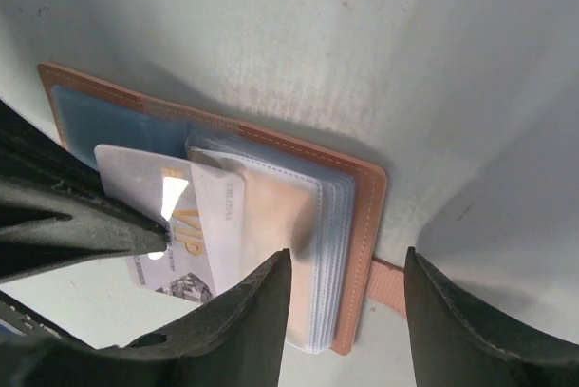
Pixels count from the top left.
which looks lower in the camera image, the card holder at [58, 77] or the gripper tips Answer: the gripper tips
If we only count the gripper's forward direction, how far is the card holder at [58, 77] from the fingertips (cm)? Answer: 7.4
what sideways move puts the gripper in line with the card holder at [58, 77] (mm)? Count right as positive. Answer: -124
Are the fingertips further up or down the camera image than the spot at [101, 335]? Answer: up
